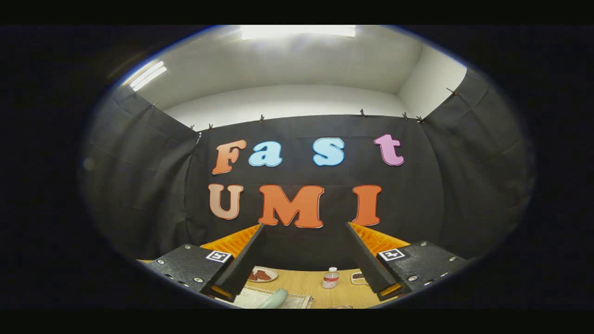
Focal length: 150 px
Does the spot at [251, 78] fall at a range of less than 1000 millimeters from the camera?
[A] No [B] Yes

A

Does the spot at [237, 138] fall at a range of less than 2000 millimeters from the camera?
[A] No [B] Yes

B

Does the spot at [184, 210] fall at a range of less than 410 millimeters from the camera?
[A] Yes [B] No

B

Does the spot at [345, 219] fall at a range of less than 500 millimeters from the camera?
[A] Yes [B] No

B

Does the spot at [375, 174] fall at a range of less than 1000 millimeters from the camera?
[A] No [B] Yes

B

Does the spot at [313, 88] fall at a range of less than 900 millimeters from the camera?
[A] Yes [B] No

B

